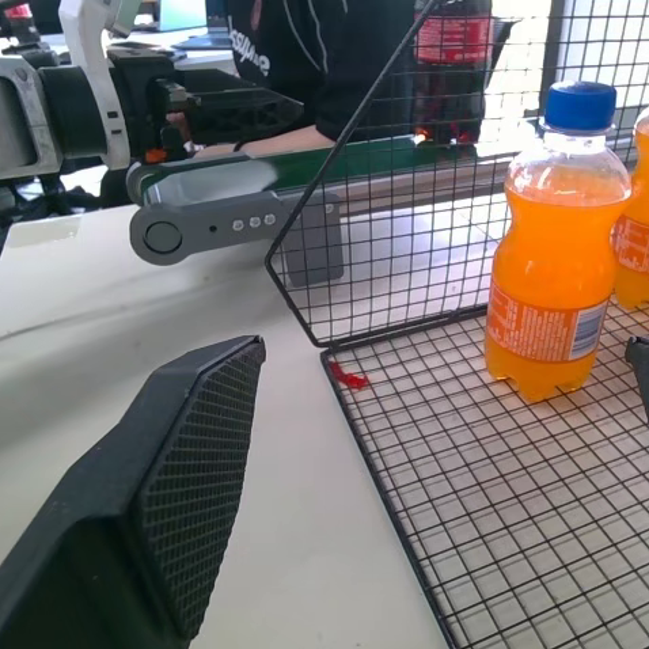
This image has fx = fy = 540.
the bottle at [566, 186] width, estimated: 49 millimetres.
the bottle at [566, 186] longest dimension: 162 millimetres.
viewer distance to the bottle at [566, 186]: 239 millimetres.
